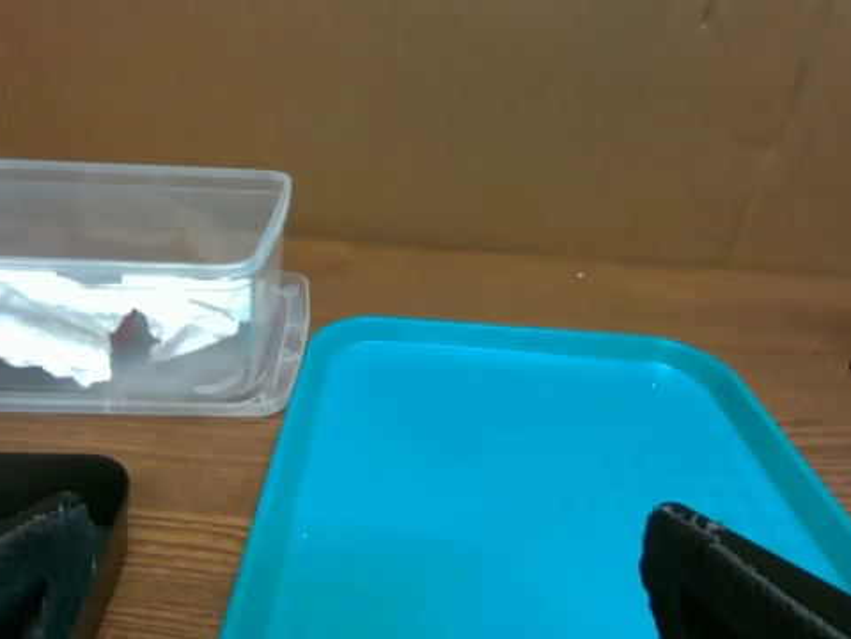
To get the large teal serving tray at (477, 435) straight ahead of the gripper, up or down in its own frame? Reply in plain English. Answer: It's down.
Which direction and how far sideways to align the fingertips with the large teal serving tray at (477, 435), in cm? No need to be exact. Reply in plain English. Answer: Estimate: 7 cm to the right.
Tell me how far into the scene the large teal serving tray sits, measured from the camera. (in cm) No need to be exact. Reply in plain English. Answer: It's about 36 cm away.
